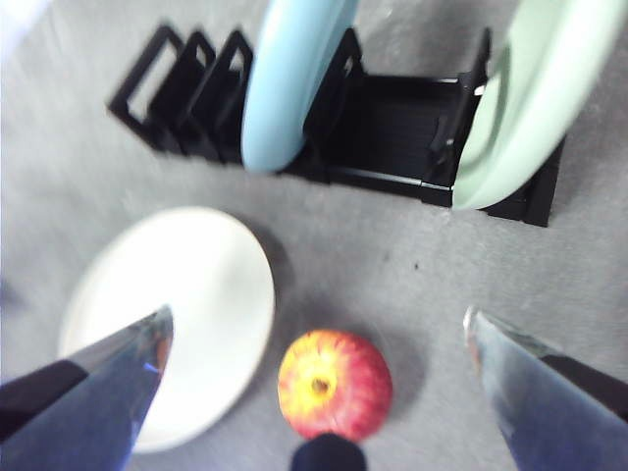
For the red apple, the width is 7 centimeters.
